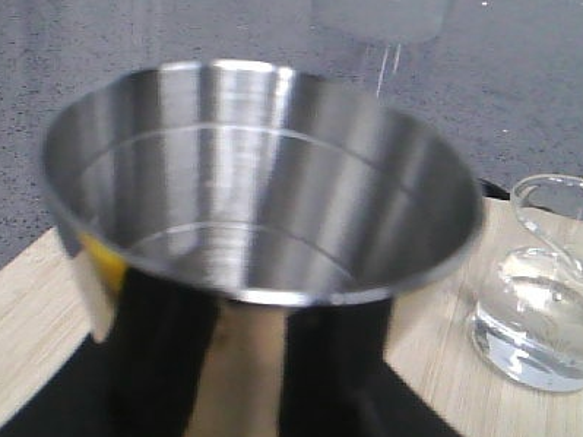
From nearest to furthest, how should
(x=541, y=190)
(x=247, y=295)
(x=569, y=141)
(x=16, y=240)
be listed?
1. (x=247, y=295)
2. (x=541, y=190)
3. (x=16, y=240)
4. (x=569, y=141)

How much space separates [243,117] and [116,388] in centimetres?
3.7

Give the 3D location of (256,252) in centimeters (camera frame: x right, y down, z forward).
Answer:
(-0.5, 0.5, 10.2)

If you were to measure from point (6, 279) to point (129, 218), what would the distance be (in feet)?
0.633

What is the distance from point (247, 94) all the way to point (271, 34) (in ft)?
1.588

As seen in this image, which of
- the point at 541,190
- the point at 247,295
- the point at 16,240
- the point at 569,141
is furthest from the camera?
the point at 569,141

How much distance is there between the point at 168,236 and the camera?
0.100m

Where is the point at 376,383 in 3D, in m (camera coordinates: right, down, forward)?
(0.010, 0.019, 0.088)

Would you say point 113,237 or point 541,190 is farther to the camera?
point 541,190

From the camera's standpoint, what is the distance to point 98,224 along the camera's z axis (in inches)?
3.48

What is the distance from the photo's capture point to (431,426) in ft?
0.274

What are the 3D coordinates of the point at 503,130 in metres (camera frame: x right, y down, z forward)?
(0.135, -0.057, 0.475)

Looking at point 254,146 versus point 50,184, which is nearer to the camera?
point 50,184

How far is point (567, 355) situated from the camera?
0.892 ft

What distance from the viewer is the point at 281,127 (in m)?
0.095

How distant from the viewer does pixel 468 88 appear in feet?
1.713

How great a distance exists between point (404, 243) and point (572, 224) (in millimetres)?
195

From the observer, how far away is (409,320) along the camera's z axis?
71mm

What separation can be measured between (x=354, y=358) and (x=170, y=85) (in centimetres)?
4.2

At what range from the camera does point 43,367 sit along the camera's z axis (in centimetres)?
23.7

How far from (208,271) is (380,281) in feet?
0.082

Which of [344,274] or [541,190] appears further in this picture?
[541,190]

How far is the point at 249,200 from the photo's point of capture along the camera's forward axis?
0.327 ft
